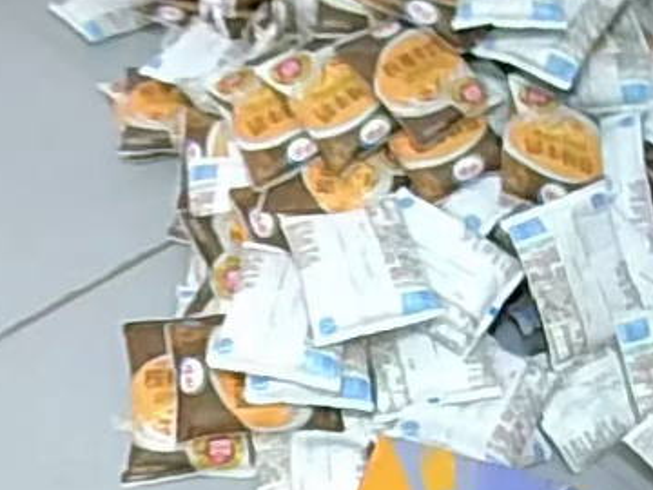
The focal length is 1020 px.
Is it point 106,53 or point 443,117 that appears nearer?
point 443,117

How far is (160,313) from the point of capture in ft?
2.828

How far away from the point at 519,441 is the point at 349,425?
0.128 m

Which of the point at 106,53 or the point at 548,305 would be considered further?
the point at 106,53

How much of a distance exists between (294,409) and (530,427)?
180mm

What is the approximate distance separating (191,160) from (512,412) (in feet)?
1.212

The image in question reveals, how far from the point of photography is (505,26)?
0.861 m

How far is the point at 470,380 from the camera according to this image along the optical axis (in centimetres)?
76.6

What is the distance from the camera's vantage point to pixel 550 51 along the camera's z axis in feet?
2.790

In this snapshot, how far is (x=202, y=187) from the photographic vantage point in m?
0.908

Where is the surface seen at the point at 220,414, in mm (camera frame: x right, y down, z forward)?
(-76, 122, 759)

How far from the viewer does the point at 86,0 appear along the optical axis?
3.973ft

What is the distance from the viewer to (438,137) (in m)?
0.849

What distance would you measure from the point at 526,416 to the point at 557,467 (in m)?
0.056

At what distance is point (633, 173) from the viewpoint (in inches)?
34.05

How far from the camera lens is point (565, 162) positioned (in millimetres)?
840

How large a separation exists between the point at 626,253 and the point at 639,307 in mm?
46

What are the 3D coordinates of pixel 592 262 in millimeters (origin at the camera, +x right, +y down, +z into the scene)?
(216, 14, 816)

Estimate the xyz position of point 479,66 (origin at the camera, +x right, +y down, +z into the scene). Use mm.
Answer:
(140, -162, 906)

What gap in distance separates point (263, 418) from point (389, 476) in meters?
0.137
